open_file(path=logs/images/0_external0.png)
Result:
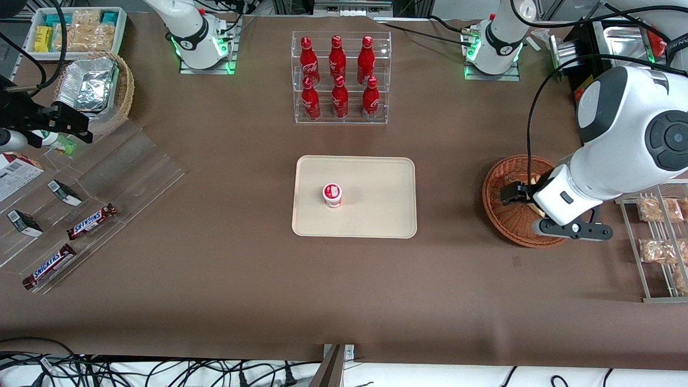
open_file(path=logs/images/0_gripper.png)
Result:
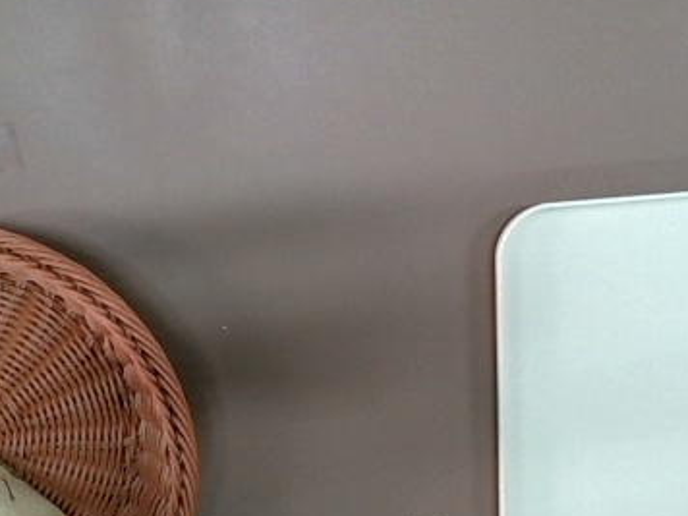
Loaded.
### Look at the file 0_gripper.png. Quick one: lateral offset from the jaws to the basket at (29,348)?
Left 0.115 m.

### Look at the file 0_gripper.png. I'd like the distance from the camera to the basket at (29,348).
About 0.466 m.

